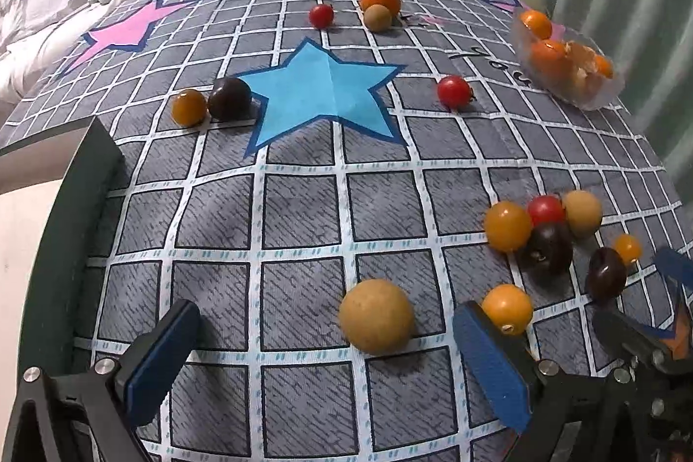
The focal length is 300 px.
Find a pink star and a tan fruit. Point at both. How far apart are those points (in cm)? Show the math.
Pink star: at (127, 30), depth ≈ 27.9 cm
Tan fruit: at (376, 315), depth ≈ 9.3 cm
Offset across the image ≈ 39.4 cm
Depth offset = 27.9 - 9.3 = 18.6 cm
Total distance = sqrt(offset across the image^2 + depth offset^2) = sqrt(39.4^2 + 18.6^2) = 43.6 cm
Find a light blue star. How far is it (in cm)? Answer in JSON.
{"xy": [322, 91], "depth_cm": 18.1}
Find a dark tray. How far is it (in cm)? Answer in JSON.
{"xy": [92, 184], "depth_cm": 12.7}
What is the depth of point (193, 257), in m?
0.123
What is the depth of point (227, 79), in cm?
15.8
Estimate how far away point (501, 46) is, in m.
0.237
